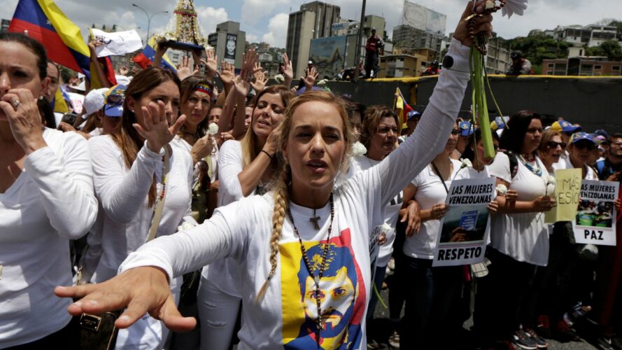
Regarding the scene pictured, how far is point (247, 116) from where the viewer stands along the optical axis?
4581mm

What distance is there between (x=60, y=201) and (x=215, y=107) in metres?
3.64

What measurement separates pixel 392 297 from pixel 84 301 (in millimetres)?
4031

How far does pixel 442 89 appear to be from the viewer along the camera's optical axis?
6.10 ft

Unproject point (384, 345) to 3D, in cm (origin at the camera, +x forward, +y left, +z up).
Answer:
(446, -73, -169)

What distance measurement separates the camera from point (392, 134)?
12.1 feet

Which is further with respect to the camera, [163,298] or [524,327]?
[524,327]

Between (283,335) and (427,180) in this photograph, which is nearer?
(283,335)

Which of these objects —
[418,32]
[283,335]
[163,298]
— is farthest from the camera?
[418,32]

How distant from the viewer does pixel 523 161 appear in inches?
175

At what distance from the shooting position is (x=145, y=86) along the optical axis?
8.18ft

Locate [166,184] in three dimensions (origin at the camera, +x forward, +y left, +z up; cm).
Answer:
(252, 82, -5)

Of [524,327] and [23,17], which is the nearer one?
[524,327]

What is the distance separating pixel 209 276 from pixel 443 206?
6.33 feet

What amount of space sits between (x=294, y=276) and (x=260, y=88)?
145 inches

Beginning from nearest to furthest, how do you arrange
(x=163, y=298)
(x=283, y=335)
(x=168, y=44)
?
(x=163, y=298) → (x=283, y=335) → (x=168, y=44)

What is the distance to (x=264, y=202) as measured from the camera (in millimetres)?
1753

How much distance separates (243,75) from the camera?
427 cm

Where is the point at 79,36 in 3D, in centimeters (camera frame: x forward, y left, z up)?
(626, 328, 196)

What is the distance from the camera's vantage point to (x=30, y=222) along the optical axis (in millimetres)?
1767

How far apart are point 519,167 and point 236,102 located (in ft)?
9.27

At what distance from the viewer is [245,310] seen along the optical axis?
1755 millimetres

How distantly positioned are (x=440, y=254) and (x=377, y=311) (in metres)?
1.88
